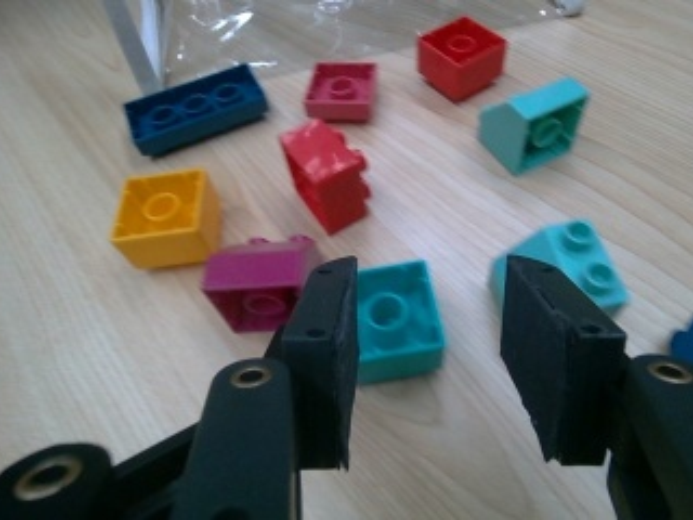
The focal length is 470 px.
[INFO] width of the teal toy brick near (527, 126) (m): 0.042
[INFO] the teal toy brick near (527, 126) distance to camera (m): 0.182
